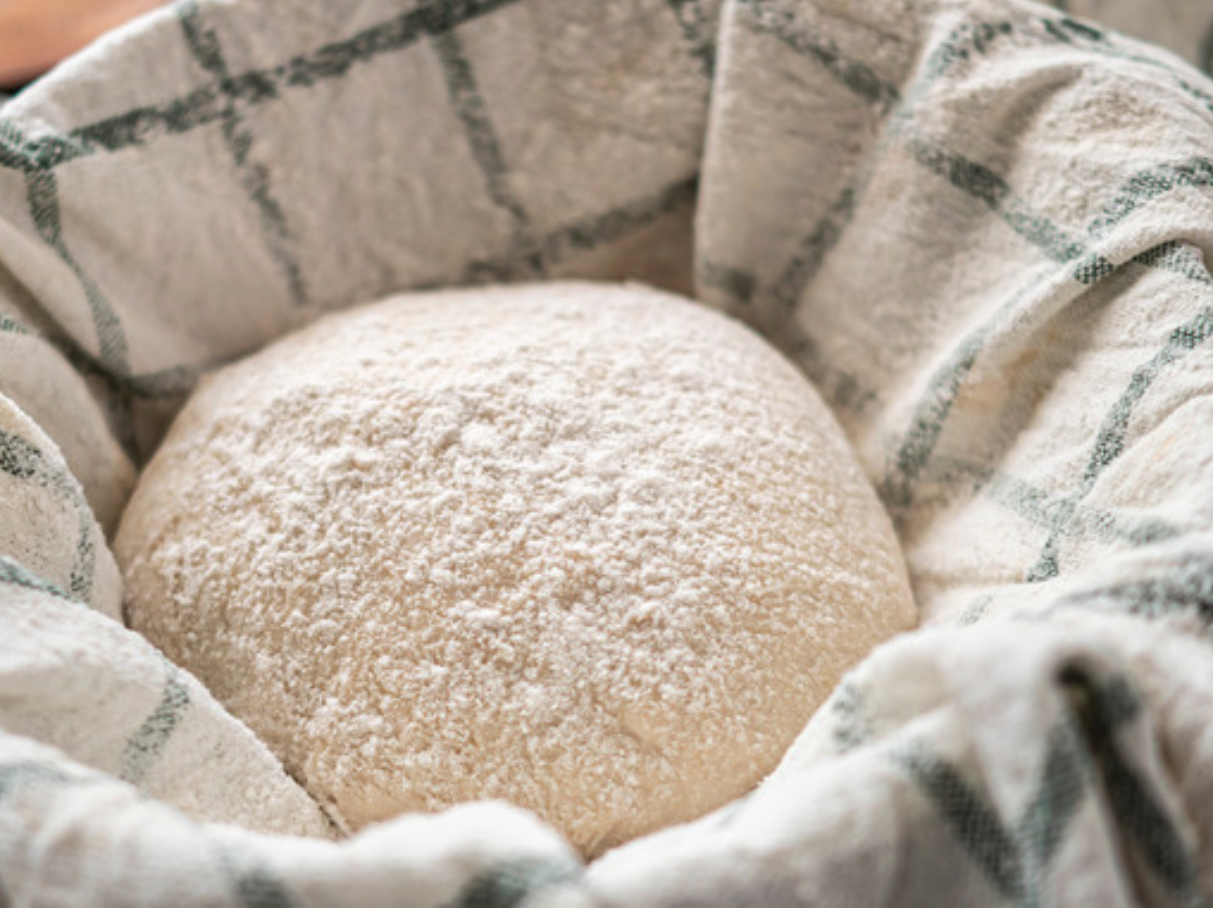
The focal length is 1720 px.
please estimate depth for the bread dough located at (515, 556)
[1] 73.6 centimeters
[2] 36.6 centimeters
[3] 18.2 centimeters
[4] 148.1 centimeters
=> 2
